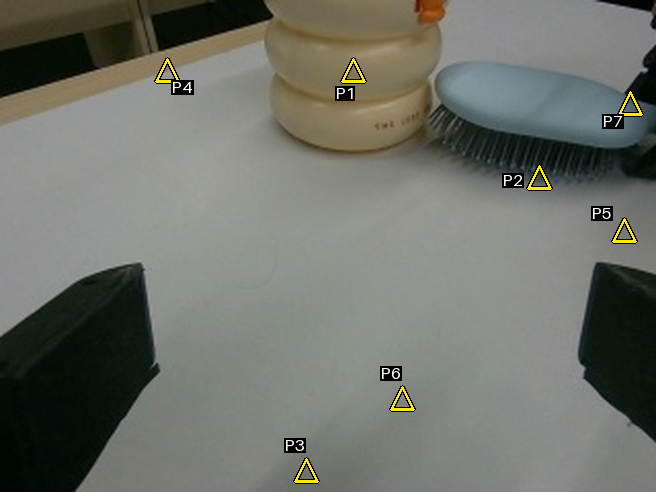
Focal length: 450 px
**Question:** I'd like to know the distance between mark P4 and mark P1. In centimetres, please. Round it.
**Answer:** ~24cm

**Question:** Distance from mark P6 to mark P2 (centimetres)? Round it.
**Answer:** ~17cm

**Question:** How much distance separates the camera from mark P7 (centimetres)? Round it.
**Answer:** ~24cm

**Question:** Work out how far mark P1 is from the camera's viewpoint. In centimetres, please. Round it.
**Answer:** ~23cm

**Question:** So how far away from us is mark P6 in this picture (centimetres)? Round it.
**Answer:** ~16cm

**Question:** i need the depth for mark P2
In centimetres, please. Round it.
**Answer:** ~26cm

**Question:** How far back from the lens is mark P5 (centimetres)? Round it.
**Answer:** ~22cm

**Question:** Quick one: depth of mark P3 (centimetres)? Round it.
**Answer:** ~14cm

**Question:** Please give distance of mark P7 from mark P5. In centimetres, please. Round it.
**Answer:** ~8cm

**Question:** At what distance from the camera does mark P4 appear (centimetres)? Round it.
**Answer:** ~40cm

